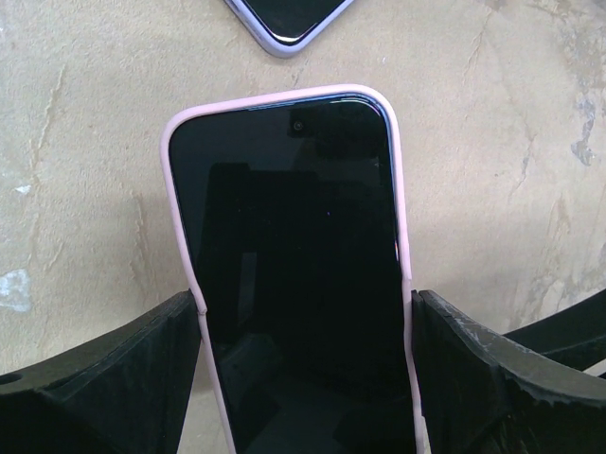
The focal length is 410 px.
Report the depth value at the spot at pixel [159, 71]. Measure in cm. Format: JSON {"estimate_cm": 19.1}
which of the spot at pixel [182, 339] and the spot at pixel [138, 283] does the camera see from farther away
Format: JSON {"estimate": "spot at pixel [138, 283]"}
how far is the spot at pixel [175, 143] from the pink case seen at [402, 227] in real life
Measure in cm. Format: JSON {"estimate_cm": 7.5}
